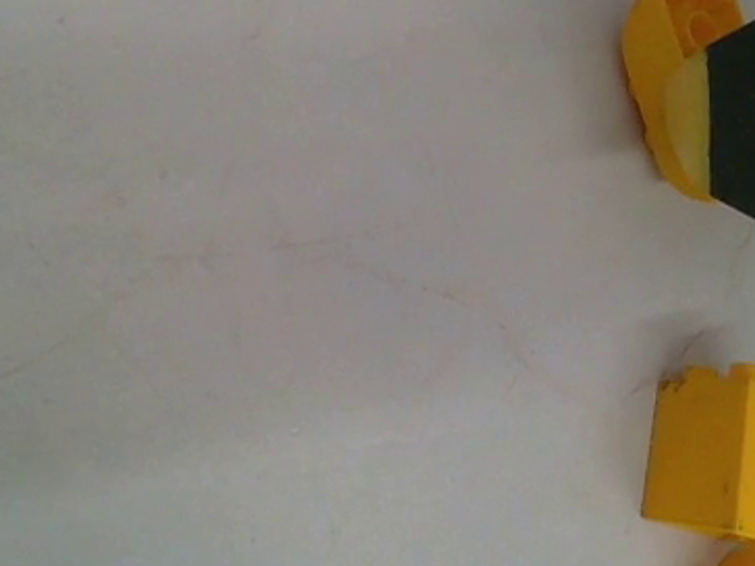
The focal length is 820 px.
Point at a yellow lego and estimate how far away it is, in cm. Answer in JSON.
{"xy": [743, 442], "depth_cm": 19.8}
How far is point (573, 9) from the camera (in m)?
0.24
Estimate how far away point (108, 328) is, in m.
0.17
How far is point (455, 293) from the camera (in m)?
0.21
